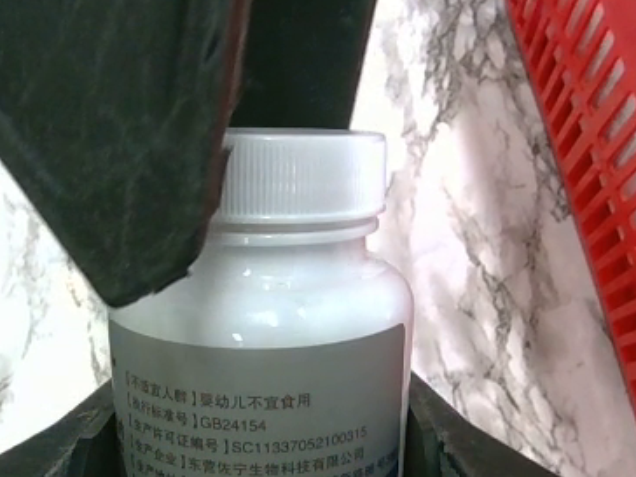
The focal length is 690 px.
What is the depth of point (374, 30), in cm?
43.0
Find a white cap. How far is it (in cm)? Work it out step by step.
Location: (289, 177)
Opposite edges: (298, 130), (298, 222)
Size in pixels = 222 - 130 = 92 px
Real size ≈ 1.2 cm
Depth = focal length * real size / size in pixels = 690 * 1.2 / 92 = 9.0 cm
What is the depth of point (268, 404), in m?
0.093
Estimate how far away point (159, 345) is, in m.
0.095
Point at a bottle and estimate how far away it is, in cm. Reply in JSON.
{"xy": [262, 369], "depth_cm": 9.1}
